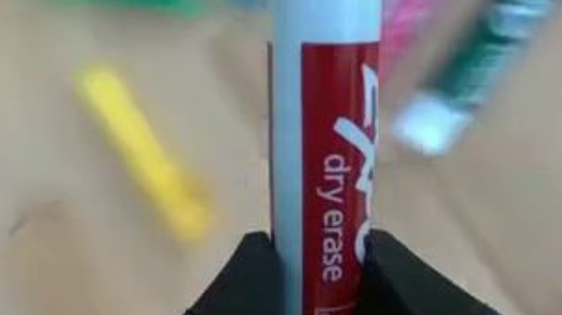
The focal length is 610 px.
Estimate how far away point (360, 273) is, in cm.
9.6
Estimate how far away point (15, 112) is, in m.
0.27
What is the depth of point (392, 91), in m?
0.22
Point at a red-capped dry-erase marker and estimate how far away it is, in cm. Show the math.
Position in the image: (325, 167)
Edges: (271, 166), (373, 166)
Span in pixels = 373 - 271 = 102 px
Real span: about 1.6 cm
Distance = focal length * real span / span in pixels = 610 * 1.6 / 102 = 9.6 cm
